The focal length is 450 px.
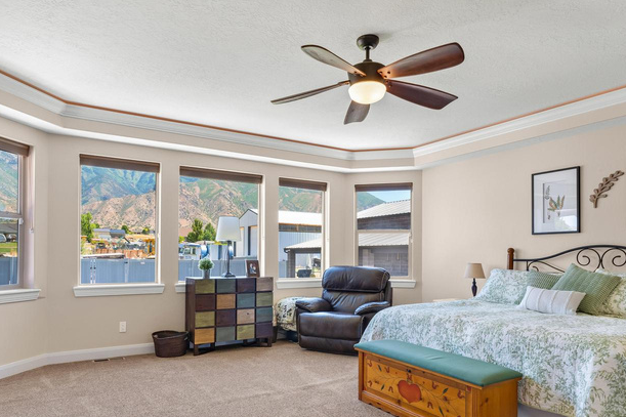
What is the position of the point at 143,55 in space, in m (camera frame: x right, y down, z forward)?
(-1.26, -1.11, 3.46)

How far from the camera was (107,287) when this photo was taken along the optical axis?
4830 mm

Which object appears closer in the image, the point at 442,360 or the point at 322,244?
the point at 442,360

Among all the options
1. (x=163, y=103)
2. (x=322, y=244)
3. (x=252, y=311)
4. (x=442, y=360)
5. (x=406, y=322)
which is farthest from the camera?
(x=322, y=244)

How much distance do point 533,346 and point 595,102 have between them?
2.70 meters

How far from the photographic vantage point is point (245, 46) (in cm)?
333

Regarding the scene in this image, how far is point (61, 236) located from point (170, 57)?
239 cm

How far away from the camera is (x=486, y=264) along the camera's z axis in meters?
5.42

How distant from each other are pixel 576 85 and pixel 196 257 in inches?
172

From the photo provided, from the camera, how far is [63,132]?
4.61 metres

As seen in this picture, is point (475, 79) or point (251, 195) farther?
point (251, 195)

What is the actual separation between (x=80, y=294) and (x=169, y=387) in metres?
1.68

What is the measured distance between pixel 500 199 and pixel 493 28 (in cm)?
269

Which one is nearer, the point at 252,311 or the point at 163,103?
the point at 163,103

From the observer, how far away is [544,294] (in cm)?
385

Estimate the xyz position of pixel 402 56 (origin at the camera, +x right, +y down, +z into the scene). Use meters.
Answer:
(0.65, -1.11, 3.52)

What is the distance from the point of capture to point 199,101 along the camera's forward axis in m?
4.46

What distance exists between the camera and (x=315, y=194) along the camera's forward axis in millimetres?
6667

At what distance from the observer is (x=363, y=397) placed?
344 centimetres

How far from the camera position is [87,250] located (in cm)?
489

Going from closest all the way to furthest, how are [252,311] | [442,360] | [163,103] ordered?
[442,360], [163,103], [252,311]

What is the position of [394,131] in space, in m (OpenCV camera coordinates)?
(0.97, -0.89, 5.56)

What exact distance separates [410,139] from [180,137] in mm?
2846
